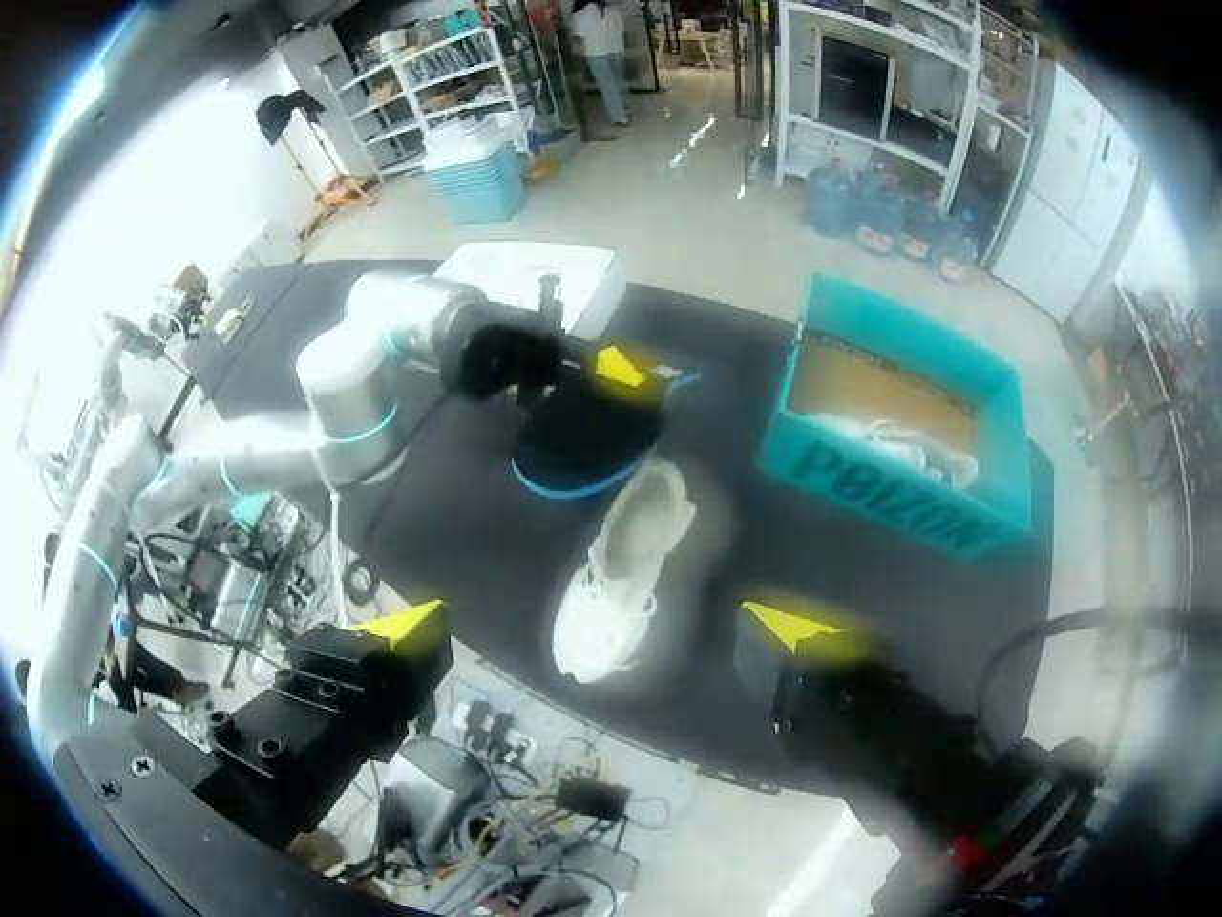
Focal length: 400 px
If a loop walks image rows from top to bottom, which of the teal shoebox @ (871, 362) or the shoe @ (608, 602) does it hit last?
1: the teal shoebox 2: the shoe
2
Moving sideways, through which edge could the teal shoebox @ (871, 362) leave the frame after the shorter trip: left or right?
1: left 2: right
2
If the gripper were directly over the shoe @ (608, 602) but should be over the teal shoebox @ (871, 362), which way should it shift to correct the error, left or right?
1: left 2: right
2
